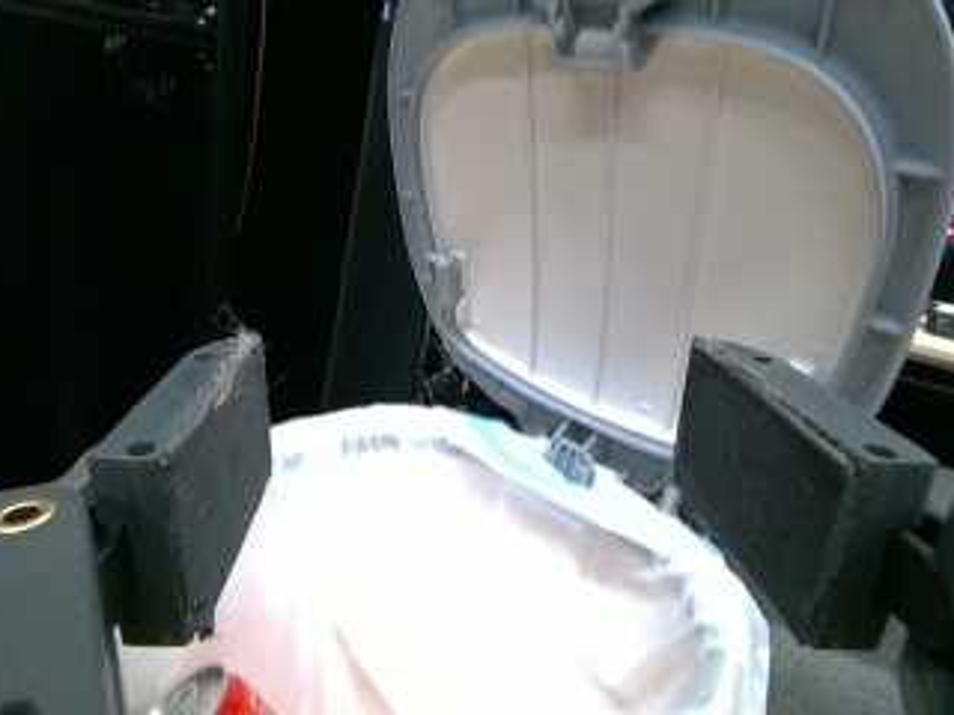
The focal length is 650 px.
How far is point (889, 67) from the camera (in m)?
0.152
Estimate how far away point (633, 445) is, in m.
0.267
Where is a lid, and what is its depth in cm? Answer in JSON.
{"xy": [678, 162], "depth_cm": 20.5}
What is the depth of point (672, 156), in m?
0.206
